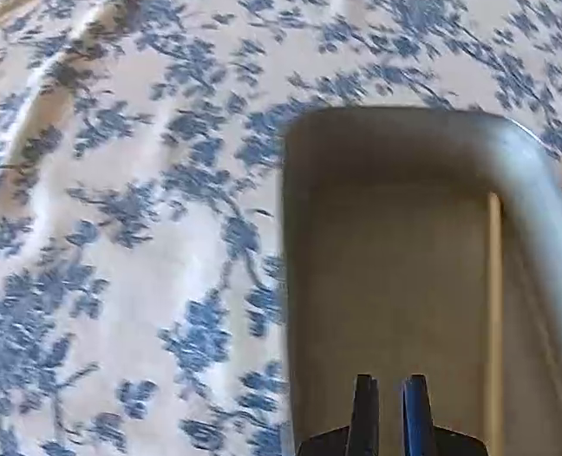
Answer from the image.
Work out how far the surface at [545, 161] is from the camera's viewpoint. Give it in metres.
0.223 metres.
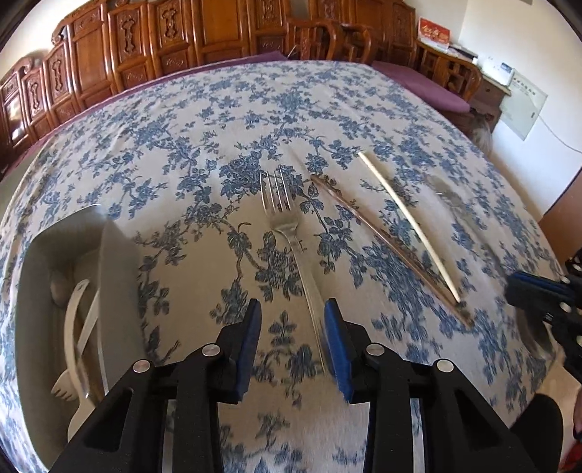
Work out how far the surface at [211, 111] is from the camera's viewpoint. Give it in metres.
0.324 metres.
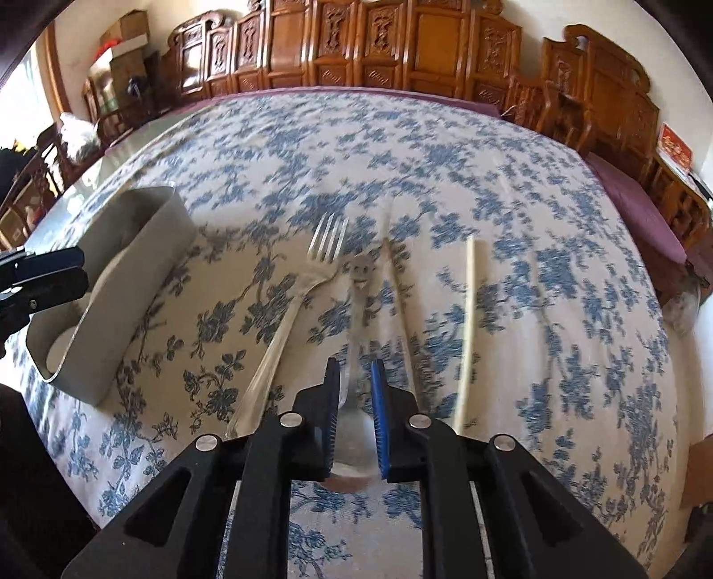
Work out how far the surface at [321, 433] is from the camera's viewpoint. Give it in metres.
0.076 metres.
